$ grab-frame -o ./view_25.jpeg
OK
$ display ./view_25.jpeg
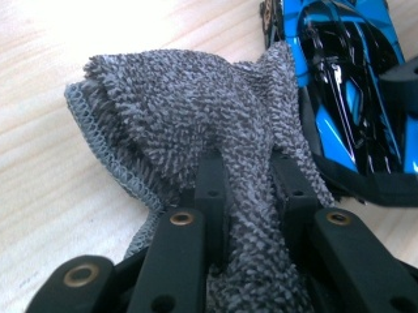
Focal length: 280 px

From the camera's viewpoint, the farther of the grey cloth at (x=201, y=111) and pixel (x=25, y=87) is pixel (x=25, y=87).
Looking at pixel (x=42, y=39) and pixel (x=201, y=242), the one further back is pixel (x=42, y=39).
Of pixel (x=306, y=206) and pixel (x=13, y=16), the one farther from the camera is pixel (x=13, y=16).
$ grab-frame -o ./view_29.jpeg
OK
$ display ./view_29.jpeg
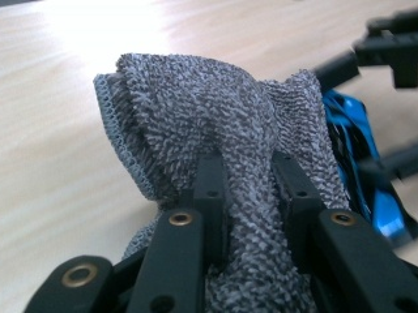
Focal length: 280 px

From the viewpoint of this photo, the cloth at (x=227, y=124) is 8.5 cm away.
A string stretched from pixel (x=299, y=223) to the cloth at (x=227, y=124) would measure 3.5 cm.
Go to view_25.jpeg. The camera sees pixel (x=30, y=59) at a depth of 14.8 cm.
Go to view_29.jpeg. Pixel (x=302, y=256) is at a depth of 6.8 cm.
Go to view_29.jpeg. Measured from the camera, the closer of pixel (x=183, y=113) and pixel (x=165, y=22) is pixel (x=183, y=113).
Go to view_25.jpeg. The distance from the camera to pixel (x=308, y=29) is 13.7 cm.
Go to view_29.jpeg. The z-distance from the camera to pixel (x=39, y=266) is 15.3 cm.
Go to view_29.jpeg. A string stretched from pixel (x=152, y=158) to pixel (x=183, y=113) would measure 1.8 cm.
